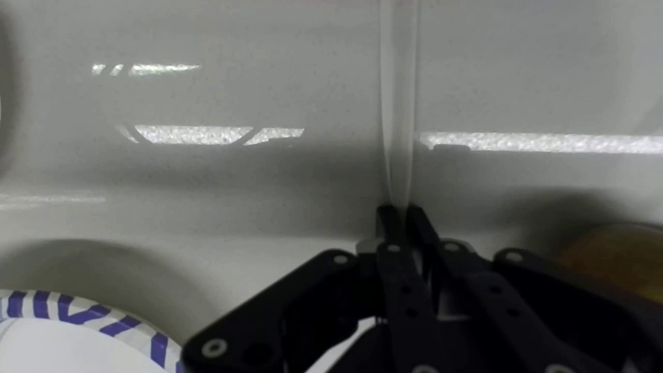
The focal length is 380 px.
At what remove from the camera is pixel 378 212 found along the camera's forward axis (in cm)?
16.3

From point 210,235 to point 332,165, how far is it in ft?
0.21

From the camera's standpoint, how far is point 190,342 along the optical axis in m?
0.09

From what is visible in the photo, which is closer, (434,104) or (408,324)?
(408,324)

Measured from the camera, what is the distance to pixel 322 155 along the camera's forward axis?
0.16 m

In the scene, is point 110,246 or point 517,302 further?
point 110,246

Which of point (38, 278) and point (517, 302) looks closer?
point (517, 302)

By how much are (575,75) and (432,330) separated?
0.12 m

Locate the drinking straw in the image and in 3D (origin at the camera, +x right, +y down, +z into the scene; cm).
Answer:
(399, 93), at (2.6, -3.8, 15.2)

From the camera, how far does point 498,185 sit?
0.17 metres

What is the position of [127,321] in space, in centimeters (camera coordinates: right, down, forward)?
(-8.1, 5.2, 14.8)

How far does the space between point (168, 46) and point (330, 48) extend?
62 mm

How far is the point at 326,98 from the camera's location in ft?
0.50

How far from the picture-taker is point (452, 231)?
175 mm

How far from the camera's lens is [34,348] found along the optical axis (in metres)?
0.19

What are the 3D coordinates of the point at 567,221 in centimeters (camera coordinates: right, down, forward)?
(10.7, 1.5, 17.3)

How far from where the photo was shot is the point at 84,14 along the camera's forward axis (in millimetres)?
140

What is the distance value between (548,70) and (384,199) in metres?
0.08
